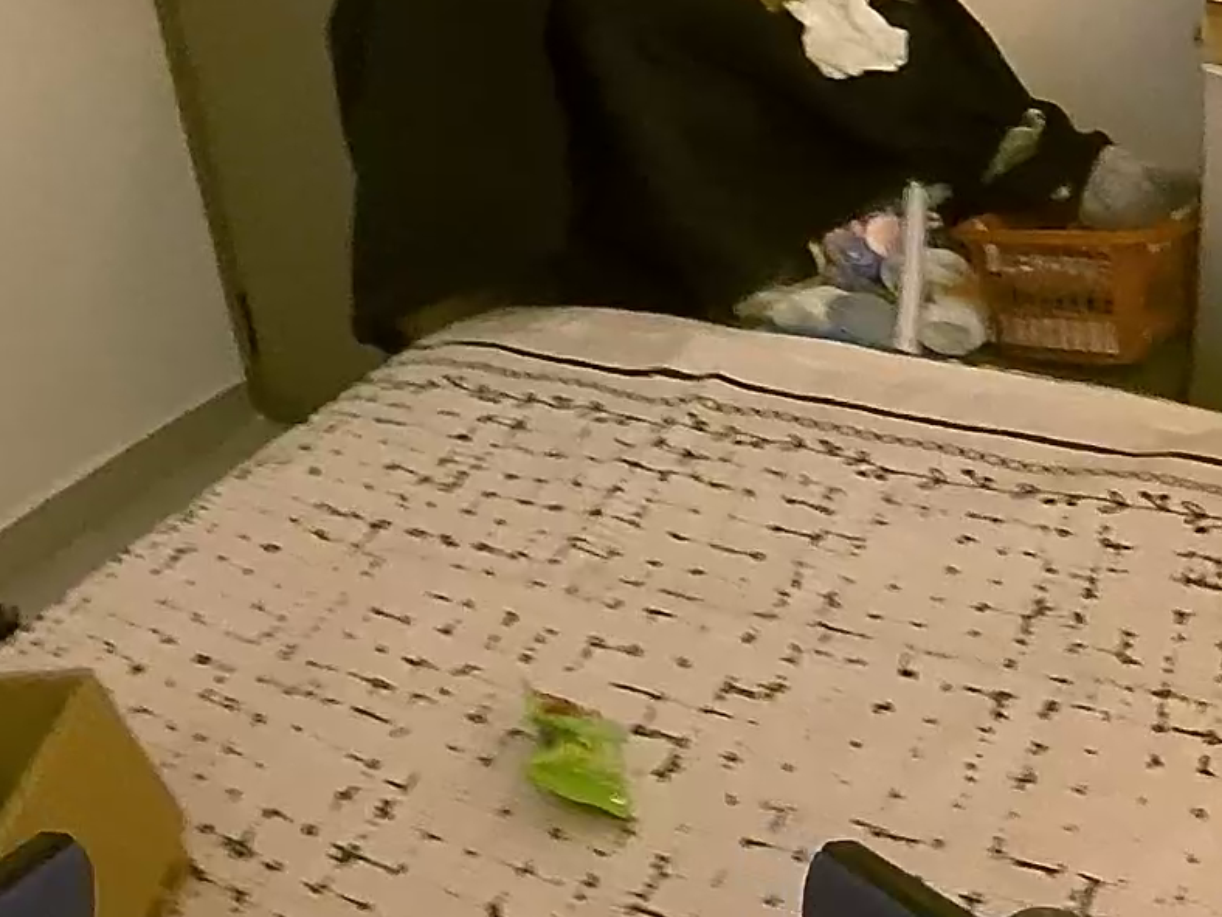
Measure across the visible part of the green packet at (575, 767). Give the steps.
Physical size ≈ 3.4 cm
Endpoints: (564, 800), (595, 712)
Size in pixels = √((595 − 564)² + (800 − 712)²) = 93 px
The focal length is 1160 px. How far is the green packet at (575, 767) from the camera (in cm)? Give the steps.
Depth = focal length × physical size / size in pixels = 1160 × 3.4 / 93 = 42.4 cm
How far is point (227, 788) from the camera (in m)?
0.48
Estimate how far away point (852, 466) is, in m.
0.57
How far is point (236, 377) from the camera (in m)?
1.91
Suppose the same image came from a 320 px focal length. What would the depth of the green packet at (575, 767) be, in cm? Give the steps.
Depth = focal length × physical size / size in pixels = 320 × 3.4 / 93 = 11.7 cm
